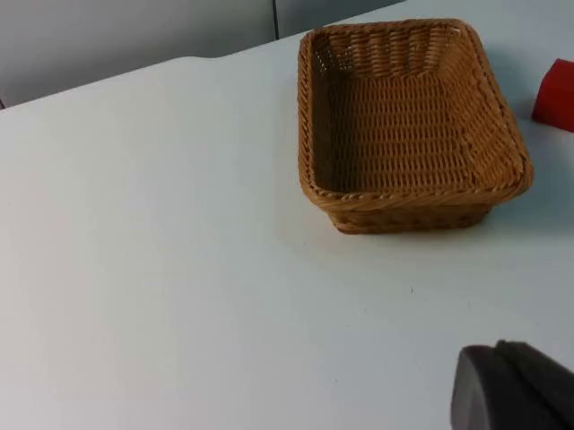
<question>Could you tell me the width of the basket?</question>
<answer>20.2 cm.</answer>
